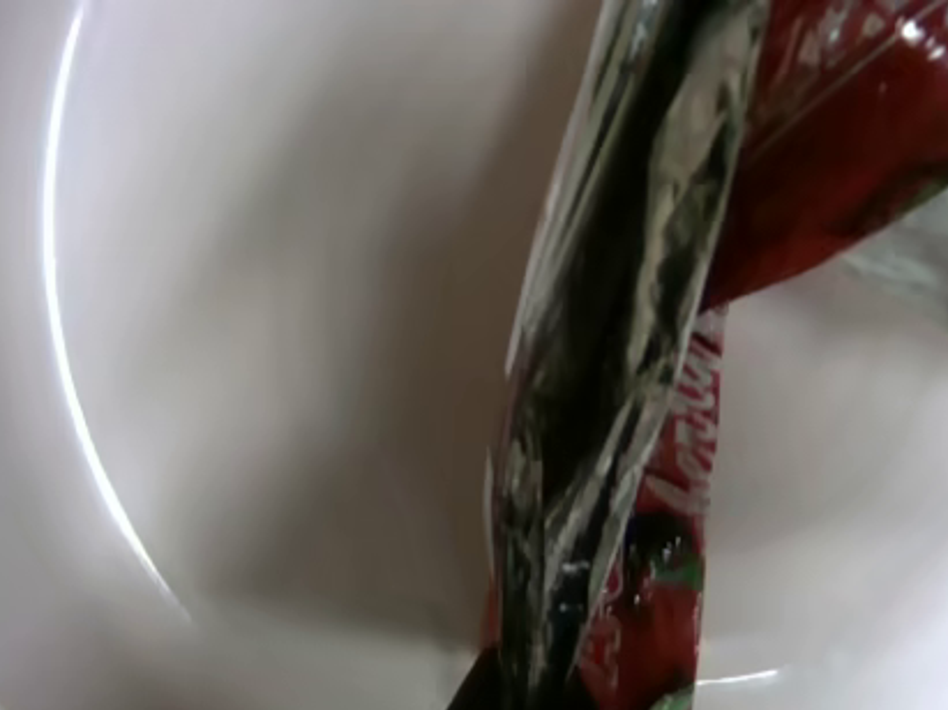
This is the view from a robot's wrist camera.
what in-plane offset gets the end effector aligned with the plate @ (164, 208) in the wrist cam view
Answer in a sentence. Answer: The move is 4.2cm left and 5.6cm up.
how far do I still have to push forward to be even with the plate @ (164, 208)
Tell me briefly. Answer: 1.9cm along the approach axis.
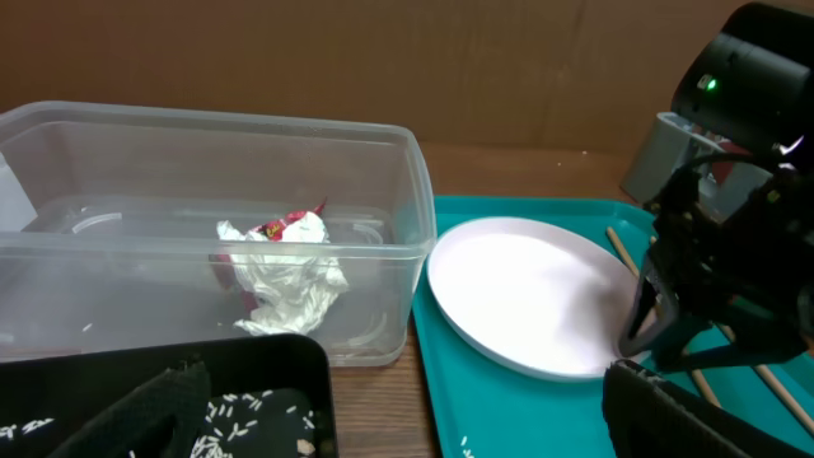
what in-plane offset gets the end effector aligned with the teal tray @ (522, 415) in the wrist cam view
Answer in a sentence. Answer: The move is 7.4cm right and 15.2cm down.
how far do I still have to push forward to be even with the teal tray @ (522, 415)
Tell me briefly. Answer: 11.5cm along the approach axis.
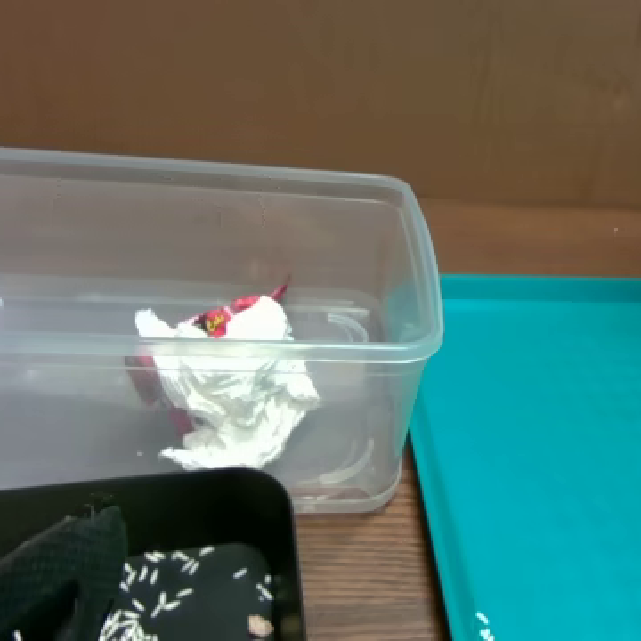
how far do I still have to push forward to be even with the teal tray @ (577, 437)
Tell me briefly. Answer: 20.8cm along the approach axis.
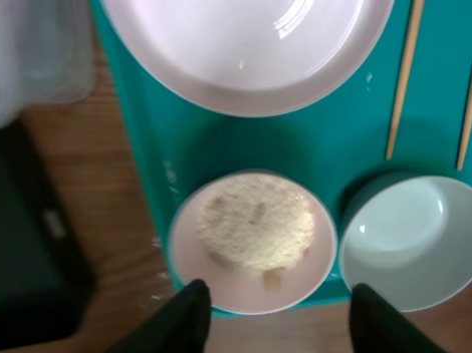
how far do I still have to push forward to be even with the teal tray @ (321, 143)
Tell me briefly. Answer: 17.7cm along the approach axis.
